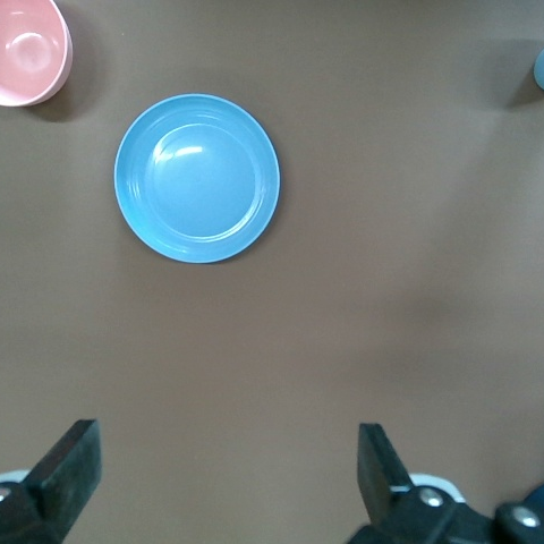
How far do you have to raise or lower the gripper, in its own frame, to point straight at the blue plate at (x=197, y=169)? Answer: 14.3 centimeters up
How far sideways must you move the gripper to be aligned with the blue plate? Answer: 6.5 centimeters to the left
In the approach direction, what's the distance between the fingertips and the blue plate? Answer: 39.6 centimeters
